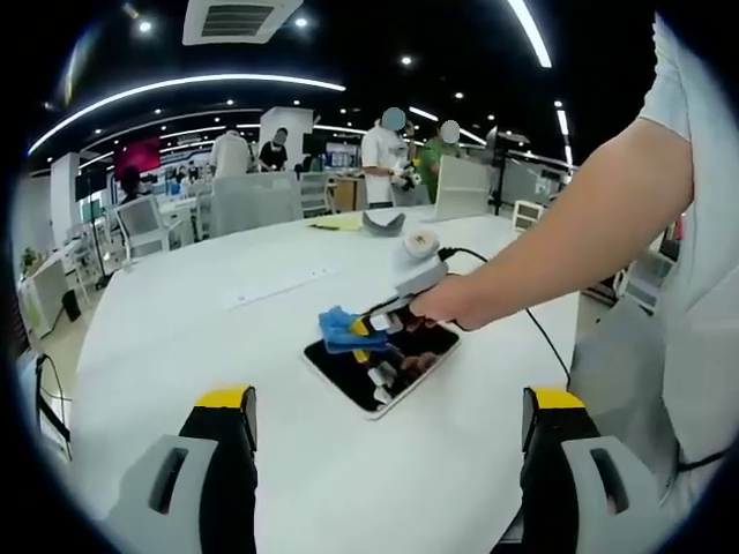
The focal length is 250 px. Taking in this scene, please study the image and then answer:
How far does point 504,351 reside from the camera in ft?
1.30

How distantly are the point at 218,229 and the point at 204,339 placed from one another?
752 mm

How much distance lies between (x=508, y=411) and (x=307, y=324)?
1.206 feet

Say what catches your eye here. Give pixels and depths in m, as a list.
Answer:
- large round white table (208, 346): 0.338 m

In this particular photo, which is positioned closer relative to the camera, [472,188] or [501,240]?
[501,240]

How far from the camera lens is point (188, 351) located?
31.6cm

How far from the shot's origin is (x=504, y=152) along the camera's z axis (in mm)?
1911

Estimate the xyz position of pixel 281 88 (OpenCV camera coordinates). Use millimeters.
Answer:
(-2134, -4036, 3522)

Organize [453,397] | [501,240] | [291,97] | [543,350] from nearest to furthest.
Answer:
[453,397] → [543,350] → [501,240] → [291,97]

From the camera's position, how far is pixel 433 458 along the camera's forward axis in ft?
0.73

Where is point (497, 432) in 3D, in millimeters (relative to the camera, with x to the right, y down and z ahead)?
(147, 194, 251)

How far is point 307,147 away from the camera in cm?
338.5

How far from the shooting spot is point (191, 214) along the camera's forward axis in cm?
200.7

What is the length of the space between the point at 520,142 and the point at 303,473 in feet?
22.26

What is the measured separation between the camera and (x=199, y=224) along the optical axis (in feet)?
6.75

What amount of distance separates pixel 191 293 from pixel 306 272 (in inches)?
12.67

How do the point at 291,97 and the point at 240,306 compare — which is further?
the point at 291,97

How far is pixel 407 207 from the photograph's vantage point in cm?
165.4
